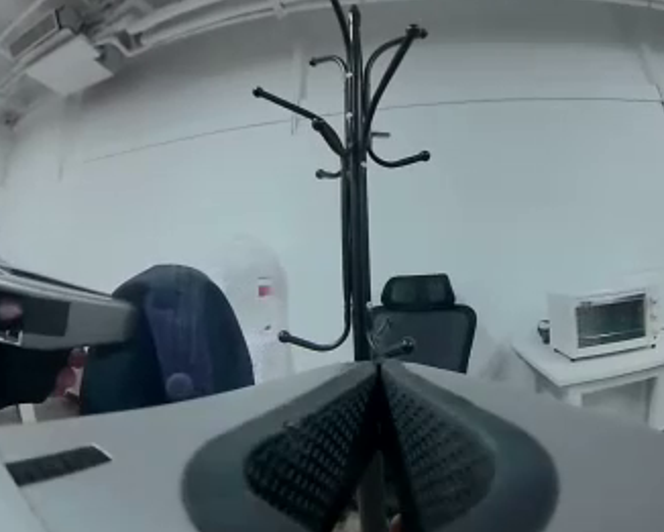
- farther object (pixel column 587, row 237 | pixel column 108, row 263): Pixel column 108, row 263.
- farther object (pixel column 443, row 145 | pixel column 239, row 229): Pixel column 239, row 229.
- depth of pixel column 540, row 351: 1.33 meters.
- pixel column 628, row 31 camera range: 1.30 meters.
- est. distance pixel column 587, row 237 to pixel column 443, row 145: 1.05 meters.
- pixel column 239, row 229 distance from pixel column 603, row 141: 2.46 meters.
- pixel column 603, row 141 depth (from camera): 1.40 meters.
